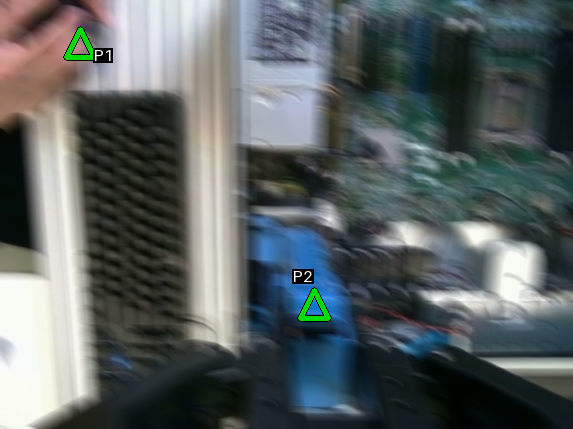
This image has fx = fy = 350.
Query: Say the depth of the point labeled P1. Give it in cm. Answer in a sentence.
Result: The distance between the camera and the point labeled P1 comes out to 38.7 centimeters.
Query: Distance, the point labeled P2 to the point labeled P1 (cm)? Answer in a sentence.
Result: The Euclidean distance from the point labeled P2 to the point labeled P1 measures 42.2 centimeters.
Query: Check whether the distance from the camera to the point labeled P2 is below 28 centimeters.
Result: Yes
